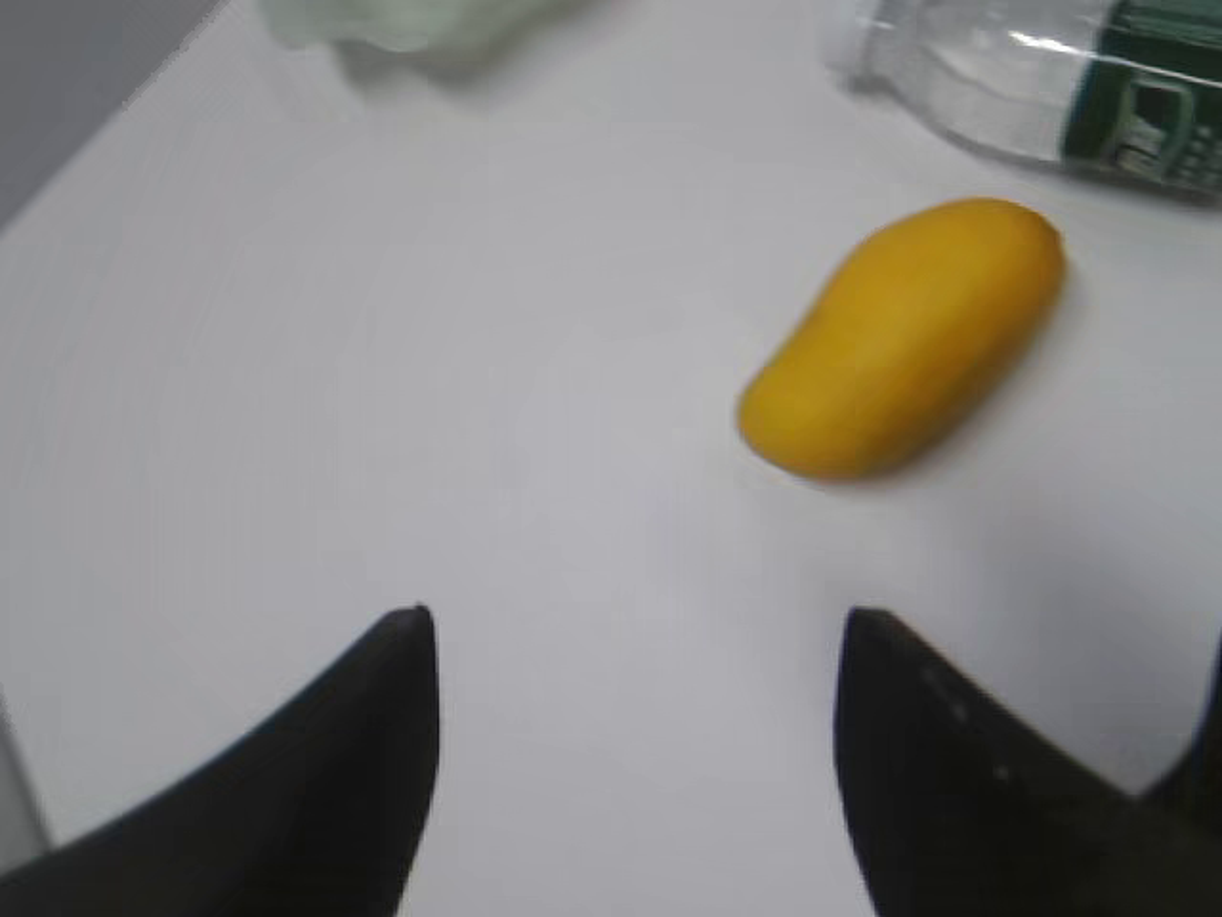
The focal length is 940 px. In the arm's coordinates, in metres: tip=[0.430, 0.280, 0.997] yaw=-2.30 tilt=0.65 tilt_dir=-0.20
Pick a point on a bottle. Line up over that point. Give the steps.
Bottle: pixel (1104, 86)
Going straight down, the gripper lands at: (849, 638)
Gap right in the image ~ 0.082 m
Gap up in the image ~ 0.158 m
Image right, in the arm's axes = (cos(yaw), sin(yaw)) = (cos(-2.30), sin(-2.30)) = (-0.666, -0.746)
Image up, in the arm's axes = (-sin(yaw), cos(yaw)) = (0.746, -0.666)
Move = gap right * image right + gap up * image up = 0.082 * (-0.666, -0.746) + 0.158 * (0.746, -0.666) = (0.063, -0.166) m
Target = tip + move = (0.430, 0.280) + (0.063, -0.166) = (0.493, 0.114) m
Length of the move = sqrt(0.063**2 + (-0.166)**2) = 0.178 m
Lined up to begin with (within 0.02 m)? 0.178 >= 0.02, so no
